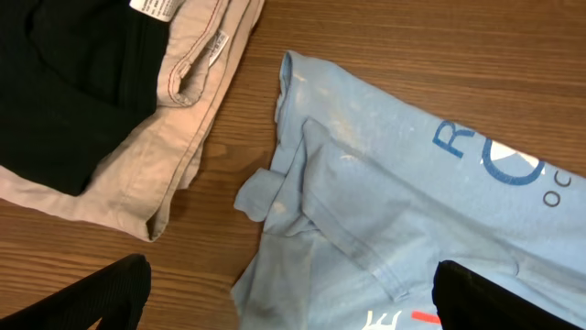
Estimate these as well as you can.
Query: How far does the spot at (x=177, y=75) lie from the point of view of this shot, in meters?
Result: 0.21 m
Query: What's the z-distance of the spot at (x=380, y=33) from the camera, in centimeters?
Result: 29 cm
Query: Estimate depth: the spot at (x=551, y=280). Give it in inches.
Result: 11 in
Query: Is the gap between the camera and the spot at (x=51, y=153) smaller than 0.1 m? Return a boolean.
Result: false
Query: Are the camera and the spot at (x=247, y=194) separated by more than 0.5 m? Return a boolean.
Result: false
